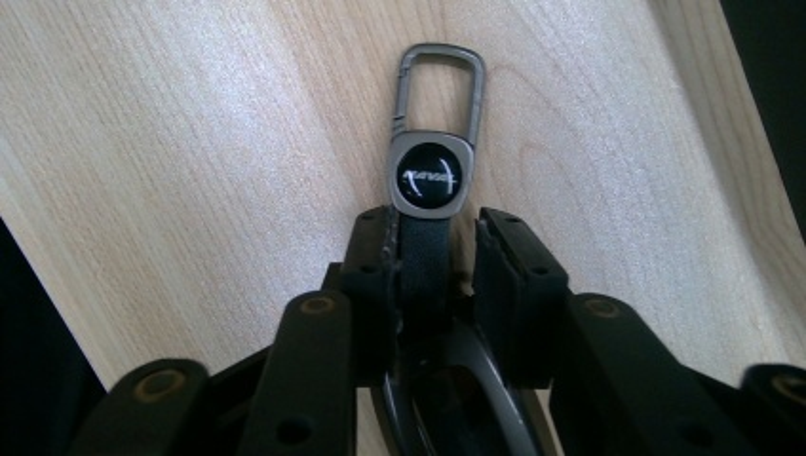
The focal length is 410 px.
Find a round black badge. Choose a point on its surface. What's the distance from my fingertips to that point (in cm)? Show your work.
Where the fingertips would meet: pixel (434, 251), depth ≈ 11.2 cm
Round black badge: pixel (428, 170), depth ≈ 8.6 cm
Ahead = object depth - fingertip depth = 8.6 - 11.2 = -2.6 cm
Right of the fingertips ≈ -0.3 cm
Down from the fingertips ≈ -1.9 cm
Distance = sqrt(ahead^2 + right^2 + down^2) = sqrt((-2.6)^2 + (-0.3)^2 + (-1.9)^2) = 3.2 cm
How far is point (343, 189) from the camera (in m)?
0.11
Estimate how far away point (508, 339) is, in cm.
7.5
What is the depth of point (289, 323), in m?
0.07
